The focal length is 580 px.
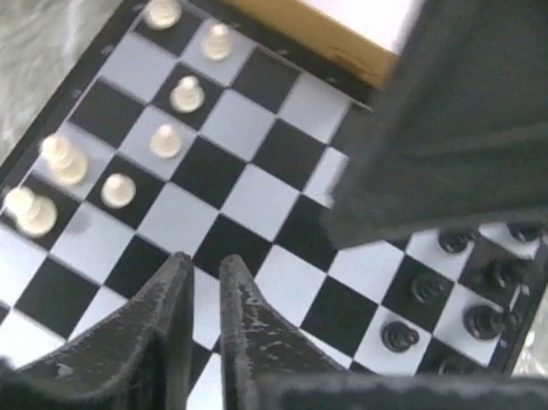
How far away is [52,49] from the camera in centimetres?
32.3

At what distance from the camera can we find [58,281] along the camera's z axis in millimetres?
280

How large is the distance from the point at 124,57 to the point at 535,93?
233 millimetres

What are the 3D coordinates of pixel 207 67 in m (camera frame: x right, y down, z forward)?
(-0.038, -0.077, 0.320)

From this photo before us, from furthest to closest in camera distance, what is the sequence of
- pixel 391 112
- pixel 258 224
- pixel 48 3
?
pixel 48 3 → pixel 258 224 → pixel 391 112

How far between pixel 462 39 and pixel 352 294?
0.189 metres

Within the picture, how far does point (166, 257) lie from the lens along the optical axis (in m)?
0.292

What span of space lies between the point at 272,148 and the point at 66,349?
0.238 metres

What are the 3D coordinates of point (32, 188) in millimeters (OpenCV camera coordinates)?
(-125, -9, 288)

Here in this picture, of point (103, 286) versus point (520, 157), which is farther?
point (103, 286)

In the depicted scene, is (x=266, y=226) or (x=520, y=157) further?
(x=266, y=226)

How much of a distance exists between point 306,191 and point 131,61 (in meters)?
0.120

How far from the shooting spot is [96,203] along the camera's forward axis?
0.956ft

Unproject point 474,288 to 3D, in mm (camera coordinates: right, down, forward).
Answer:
(106, 45, 317)

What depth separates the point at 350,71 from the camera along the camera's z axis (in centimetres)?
33.4

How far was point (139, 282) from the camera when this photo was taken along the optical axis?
287mm

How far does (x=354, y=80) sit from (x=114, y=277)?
17.3 cm

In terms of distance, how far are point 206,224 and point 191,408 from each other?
0.091 metres

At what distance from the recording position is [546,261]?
33.0 cm

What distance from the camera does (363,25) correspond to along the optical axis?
35.8 cm

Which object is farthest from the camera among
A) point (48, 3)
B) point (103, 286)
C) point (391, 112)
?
point (48, 3)

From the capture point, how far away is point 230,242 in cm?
29.9

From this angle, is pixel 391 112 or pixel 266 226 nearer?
pixel 391 112
